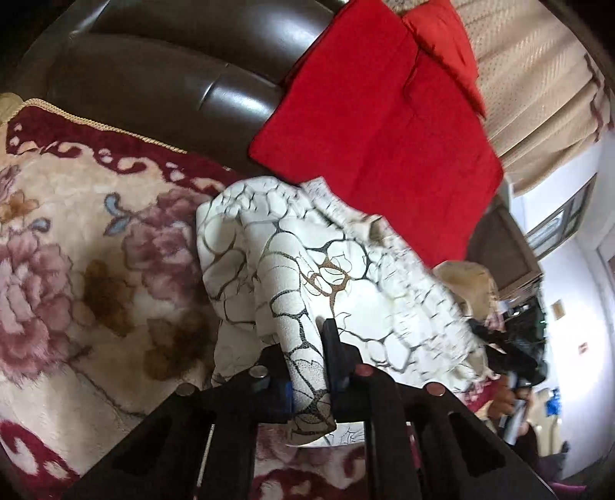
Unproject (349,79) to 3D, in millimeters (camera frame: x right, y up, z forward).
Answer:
(82, 366, 355)

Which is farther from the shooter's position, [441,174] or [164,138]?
[441,174]

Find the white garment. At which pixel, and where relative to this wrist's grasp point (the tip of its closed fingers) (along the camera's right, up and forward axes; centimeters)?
(327, 269), offset (1.3, 3.2, 2.4)

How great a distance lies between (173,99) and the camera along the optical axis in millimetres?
258

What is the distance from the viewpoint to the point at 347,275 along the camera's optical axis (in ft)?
0.543

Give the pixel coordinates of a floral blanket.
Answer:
(77, 250)

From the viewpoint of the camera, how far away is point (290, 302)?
10.9 cm

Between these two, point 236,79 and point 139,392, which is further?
point 236,79

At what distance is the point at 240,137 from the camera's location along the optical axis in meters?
0.335

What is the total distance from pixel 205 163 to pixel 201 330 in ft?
0.809

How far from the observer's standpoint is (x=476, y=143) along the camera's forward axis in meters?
0.556

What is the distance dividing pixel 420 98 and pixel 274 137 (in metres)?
0.400

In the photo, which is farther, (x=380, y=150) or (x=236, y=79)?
(x=380, y=150)

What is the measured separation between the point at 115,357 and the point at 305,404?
145mm

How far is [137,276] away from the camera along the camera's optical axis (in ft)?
0.534

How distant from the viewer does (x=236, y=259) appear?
0.176 meters

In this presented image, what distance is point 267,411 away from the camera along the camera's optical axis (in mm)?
65

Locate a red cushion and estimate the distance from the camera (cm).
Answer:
(384, 135), 45.2 cm

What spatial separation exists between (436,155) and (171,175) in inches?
24.53

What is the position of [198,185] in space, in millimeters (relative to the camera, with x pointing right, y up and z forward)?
(-138, 100, 261)
